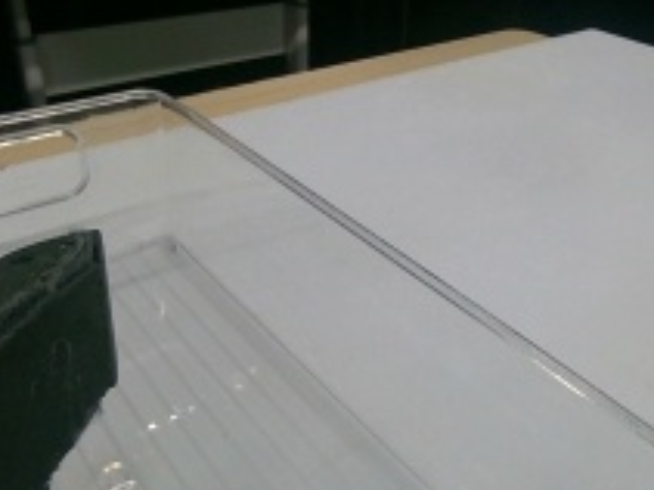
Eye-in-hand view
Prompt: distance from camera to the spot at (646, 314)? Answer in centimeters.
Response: ~29 cm

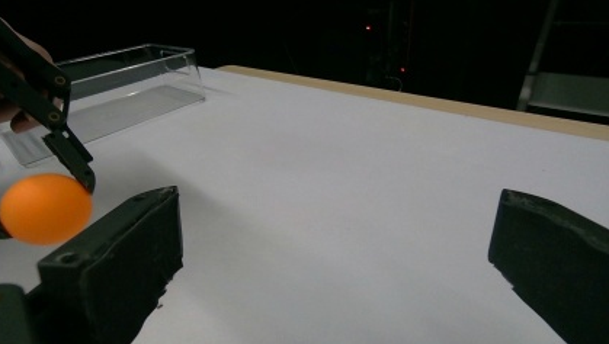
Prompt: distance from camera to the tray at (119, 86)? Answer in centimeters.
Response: ~40 cm

